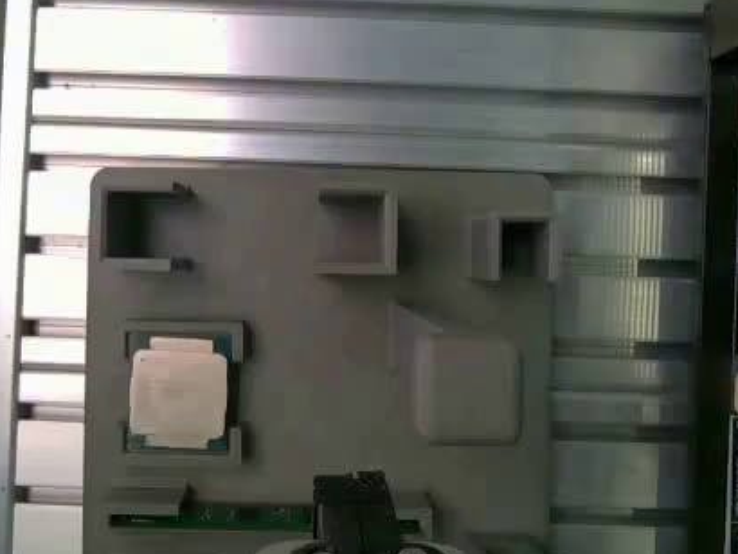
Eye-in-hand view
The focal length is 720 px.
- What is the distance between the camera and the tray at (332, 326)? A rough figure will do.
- 0.34 meters.
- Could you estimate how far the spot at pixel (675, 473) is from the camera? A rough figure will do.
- 0.36 meters.
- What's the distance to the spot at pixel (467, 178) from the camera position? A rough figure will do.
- 0.34 meters.
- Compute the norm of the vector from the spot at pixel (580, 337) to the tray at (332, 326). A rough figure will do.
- 0.12 meters.
